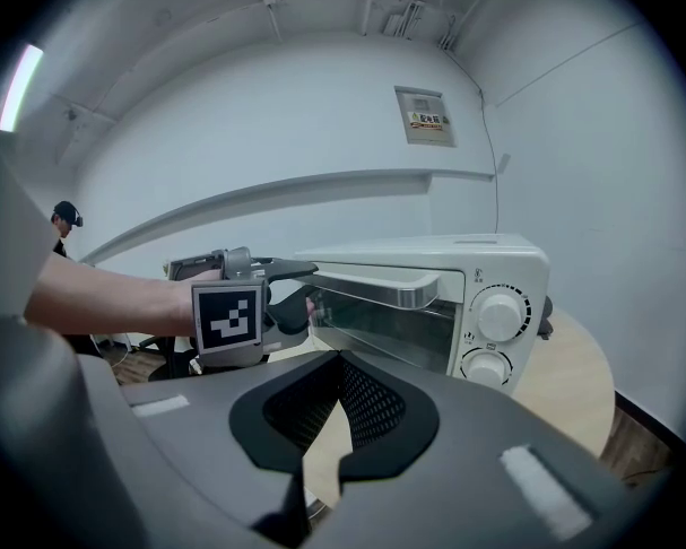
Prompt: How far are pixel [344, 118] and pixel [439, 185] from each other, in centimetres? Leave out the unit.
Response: 85.2

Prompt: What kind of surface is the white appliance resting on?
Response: A light wooden tabletop

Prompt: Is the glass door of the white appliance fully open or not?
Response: Not fully open

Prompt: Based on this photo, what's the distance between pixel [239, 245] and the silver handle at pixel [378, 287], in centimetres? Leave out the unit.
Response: 134.0

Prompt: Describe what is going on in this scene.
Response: A white toaster oven with two round knobs sits on a light wooden table, seen past the dark jaws of a gripper. From the left, a person's arm reaches toward the oven's door with another gripper device that carries a black-and-white square marker. Another person wearing a dark cap is in the background at the far left, and a plain pale wall with a small panel is behind.

